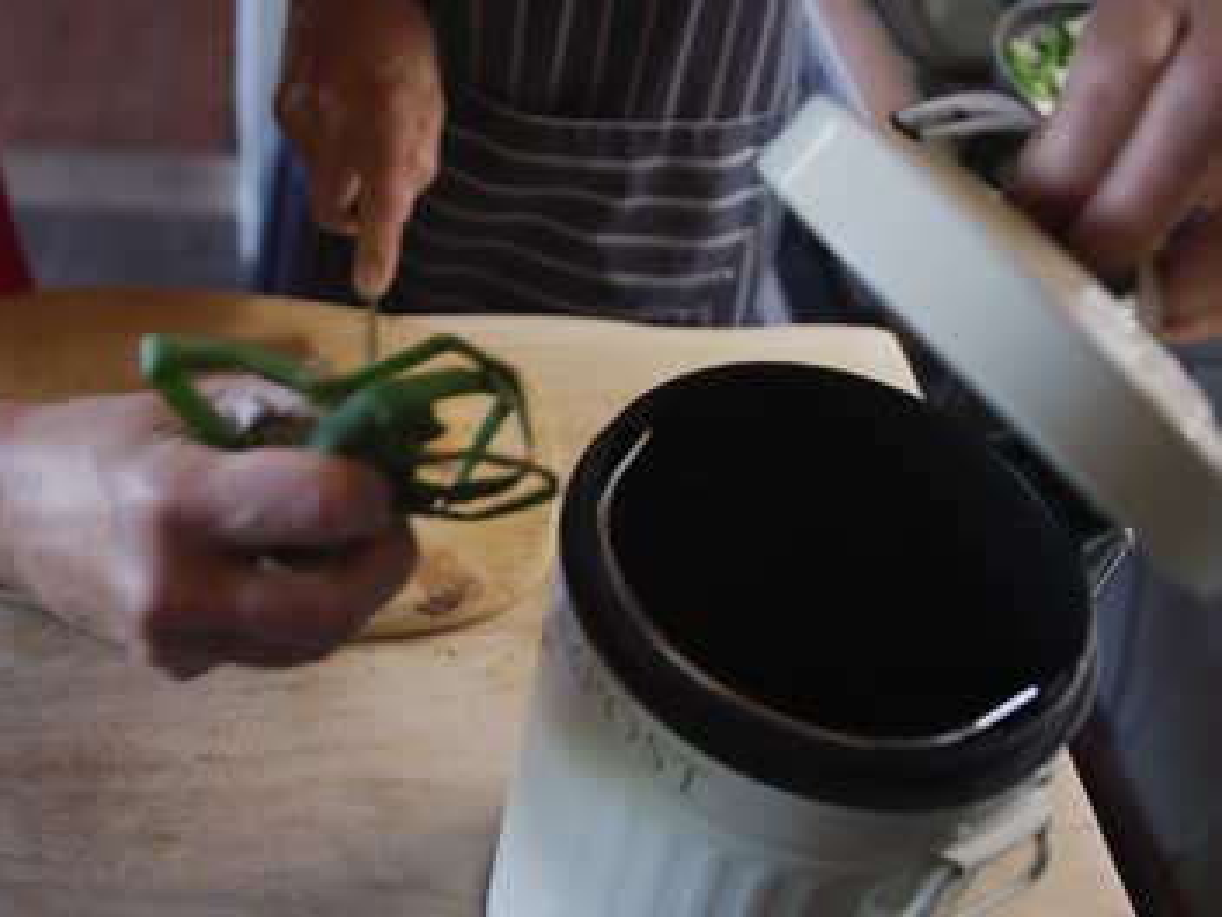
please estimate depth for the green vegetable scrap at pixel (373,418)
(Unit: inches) It's roughly 25.3 in from the lens.
